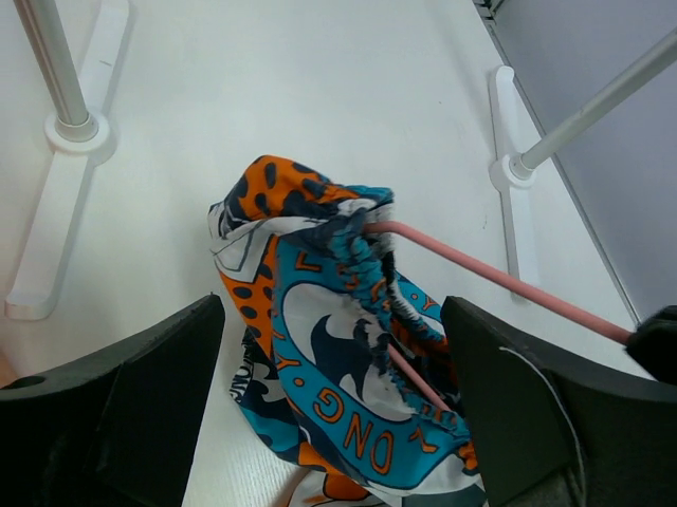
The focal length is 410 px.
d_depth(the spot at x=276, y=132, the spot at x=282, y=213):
307 millimeters
